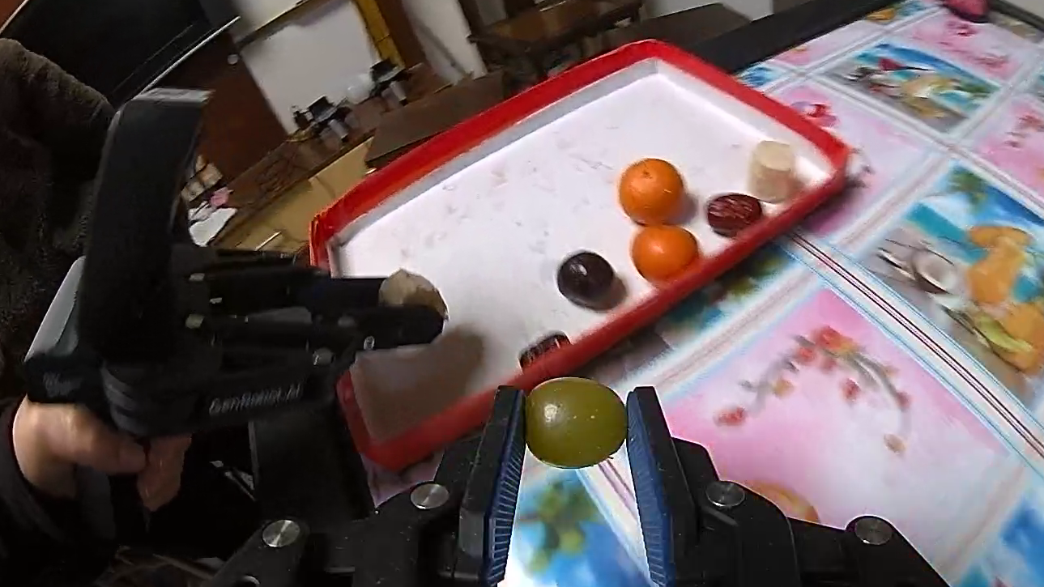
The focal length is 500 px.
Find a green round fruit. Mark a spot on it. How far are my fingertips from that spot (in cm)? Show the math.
Where the fingertips would meet: at (575, 410), depth ≈ 12.9 cm
Green round fruit: at (576, 420), depth ≈ 11.6 cm
Ahead = object depth − fingertip depth = 11.6 − 12.9 = -1.3 cm
Right of the fingertips ≈ 0.0 cm
Down from the fingertips ≈ -0.1 cm
Total distance = √(ahead² + right² + down²) = √((-1.3)² + 0.0² + (-0.1)²) = 1.3 cm
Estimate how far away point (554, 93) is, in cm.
36.3
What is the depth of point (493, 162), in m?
0.356
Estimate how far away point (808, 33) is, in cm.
41.2
